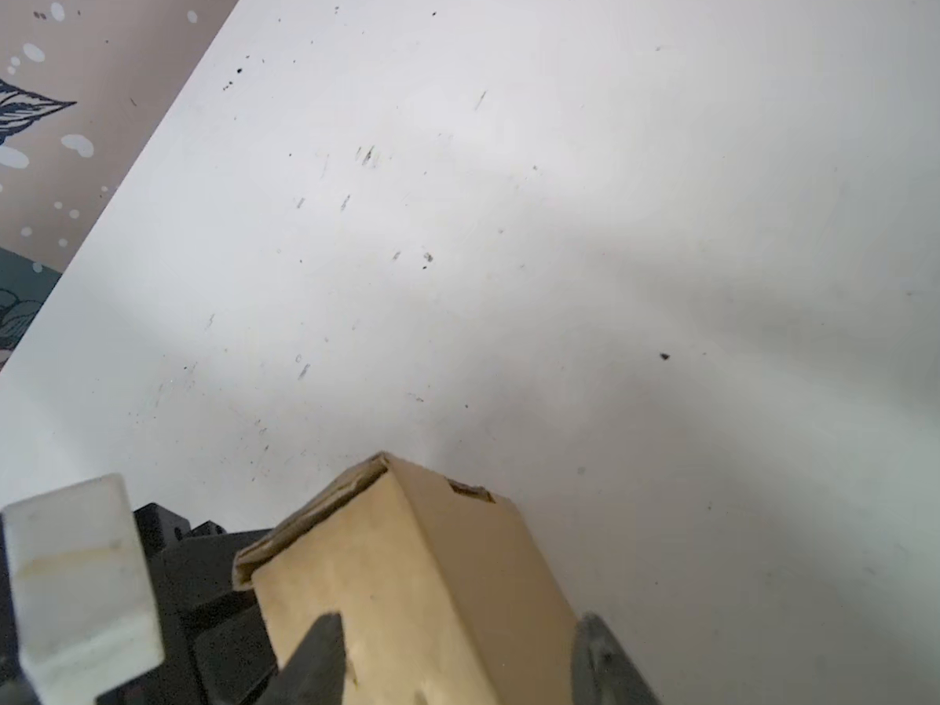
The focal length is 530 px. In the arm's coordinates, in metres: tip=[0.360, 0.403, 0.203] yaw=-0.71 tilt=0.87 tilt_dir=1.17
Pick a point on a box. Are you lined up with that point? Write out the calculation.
Box: at (405, 550)
Spot straight below the gripper: (582, 580)
Gap right in the image ≈ -0.024 m
Gap up in the image ≈ 0.014 m
Image right, in the arm's axes = (cos(yaw), sin(yaw)) = (cos(-0.71), sin(-0.71)) = (0.758, -0.652)
Image up, in the arm's axes = (-sin(yaw), cos(yaw)) = (0.652, 0.758)
Move = gap right * image right + gap up * image up = -0.024 * (0.758, -0.652) + 0.014 * (0.652, 0.758) = (-0.009, 0.026) m
Goal = tip + move = (0.360, 0.403) + (-0.009, 0.026) = (0.351, 0.429) m
Length of the move = sqrt((-0.009)^2 + 0.026^2) = 0.028 m
Lined up (within 0.02 m)? 0.028 >= 0.02, so no
